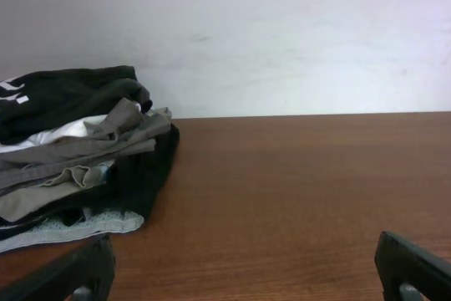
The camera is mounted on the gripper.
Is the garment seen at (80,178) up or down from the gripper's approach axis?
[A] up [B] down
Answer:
[B]
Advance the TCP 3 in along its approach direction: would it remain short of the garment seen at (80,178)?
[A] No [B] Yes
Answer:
[B]
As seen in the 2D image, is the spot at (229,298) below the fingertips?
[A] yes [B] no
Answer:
[A]
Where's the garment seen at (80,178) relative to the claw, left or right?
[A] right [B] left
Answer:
[B]
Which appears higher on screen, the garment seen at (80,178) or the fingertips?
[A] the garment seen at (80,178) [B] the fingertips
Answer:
[A]
